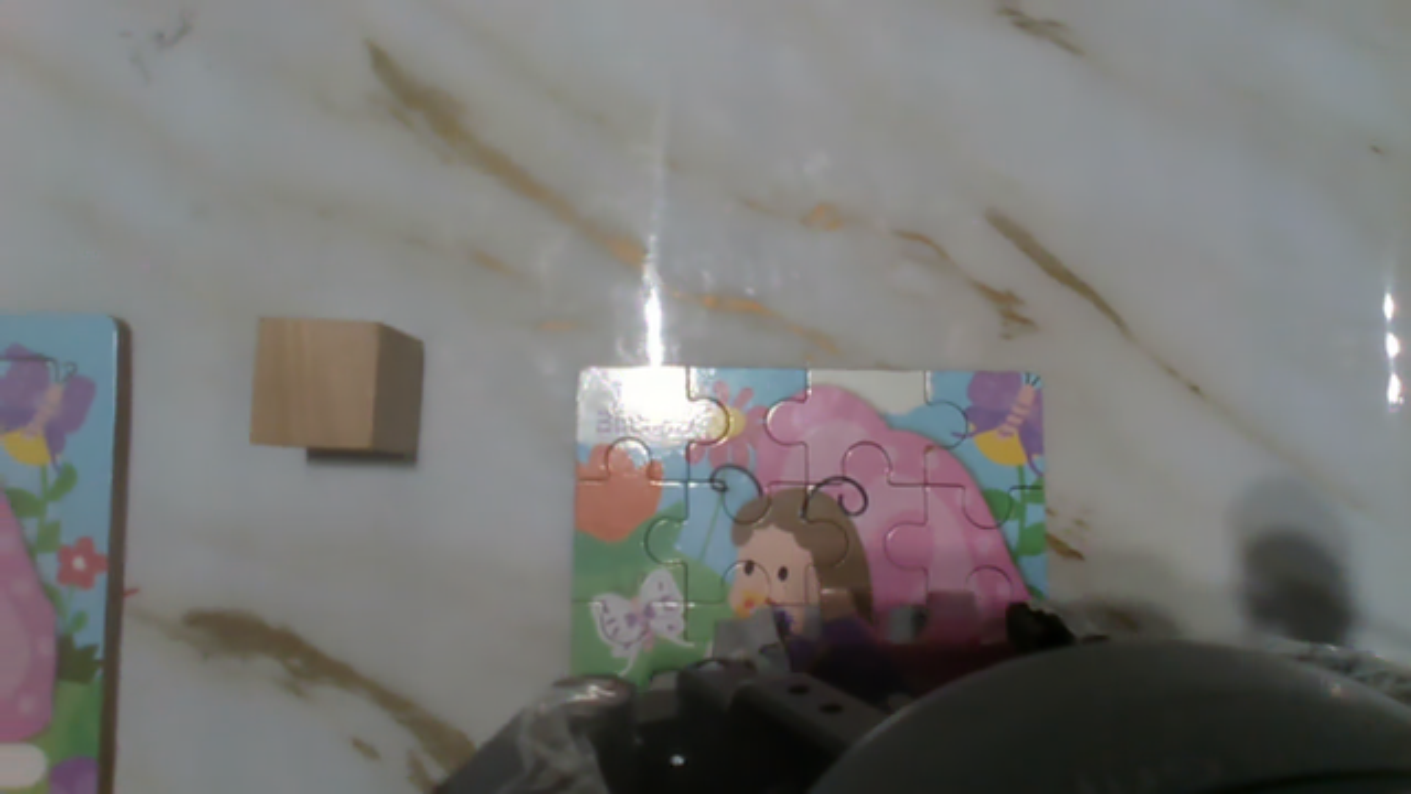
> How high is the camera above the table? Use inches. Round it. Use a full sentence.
The lens's height over the table is 10 inches.
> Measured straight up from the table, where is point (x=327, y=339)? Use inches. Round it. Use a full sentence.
Relative to the table, the height of point (x=327, y=339) is 1 inch.
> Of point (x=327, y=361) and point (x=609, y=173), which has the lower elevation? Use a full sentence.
The one that's lower is point (x=609, y=173).
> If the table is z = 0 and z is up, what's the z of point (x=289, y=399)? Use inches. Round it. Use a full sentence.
Relative to the table, the height of point (x=289, y=399) is 1 inch.
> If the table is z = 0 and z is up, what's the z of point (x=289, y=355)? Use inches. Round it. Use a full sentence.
Relative to the table, the height of point (x=289, y=355) is 1 inch.
